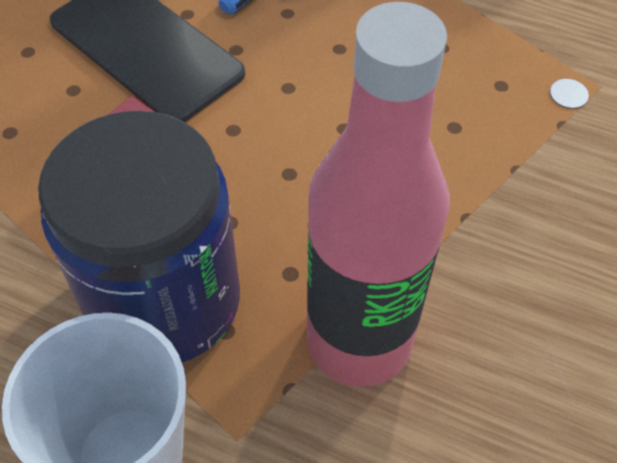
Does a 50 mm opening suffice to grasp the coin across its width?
yes
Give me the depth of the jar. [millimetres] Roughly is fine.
366 mm
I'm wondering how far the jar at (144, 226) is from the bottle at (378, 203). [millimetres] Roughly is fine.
109 mm
